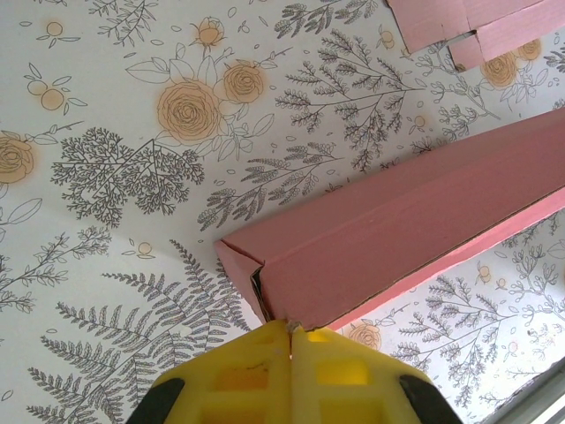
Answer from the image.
What horizontal-and-vertical displacement aligns the gripper with the paper box at x=316, y=265?
=> 0.7 cm to the right and 1.5 cm up
What's the along-axis gap between the gripper tips and the paper box at x=316, y=265?
=> 1.3 cm
